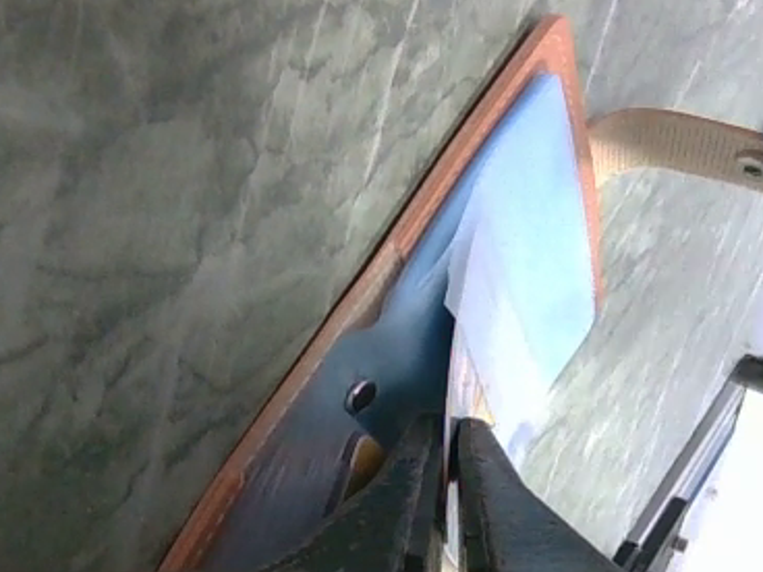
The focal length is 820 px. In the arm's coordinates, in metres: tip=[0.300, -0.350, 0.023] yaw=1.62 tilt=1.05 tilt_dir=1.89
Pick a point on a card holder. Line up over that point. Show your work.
Card holder: pixel (409, 241)
Spot straight below the gripper: (406, 407)
Error right in the picture ≈ 0.004 m
Error up in the picture ≈ 0.034 m
Picture right, in the arm's axes = (cos(yaw), sin(yaw)) = (cos(1.62), sin(1.62)) = (-0.049, 0.999)
Picture up, in the arm's axes = (-sin(yaw), cos(yaw)) = (-0.999, -0.049)
Move = error right · picture right + error up · picture up = 0.004 · (-0.049, 0.999) + 0.034 · (-0.999, -0.049) = (-0.034, 0.002) m
New position = tip + move = (0.300, -0.350) + (-0.034, 0.002) = (0.266, -0.348) m
Length of the move = √((-0.034)² + 0.002²) = 0.034 m
Lined up already (within 0.02 m)? 0.034 ≥ 0.02, so no
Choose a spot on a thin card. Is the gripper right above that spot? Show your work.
Thin card: pixel (521, 282)
Spot straight below the gripper: (406, 407)
Error right in the picture ≈ 0.047 m
Error up in the picture ≈ 0.001 m
Picture right, in the arm's axes = (cos(yaw), sin(yaw)) = (cos(1.62), sin(1.62)) = (-0.049, 0.999)
Picture up, in the arm's axes = (-sin(yaw), cos(yaw)) = (-0.999, -0.049)
Move = error right · picture right + error up · picture up = 0.047 · (-0.049, 0.999) + 0.001 · (-0.999, -0.049) = (-0.003, 0.047) m
New position = tip + move = (0.300, -0.350) + (-0.003, 0.047) = (0.297, -0.303) m
Length of the move = √((-0.003)² + 0.047²) = 0.047 m
Lined up (within 0.02 m)? 0.047 ≥ 0.02, so no
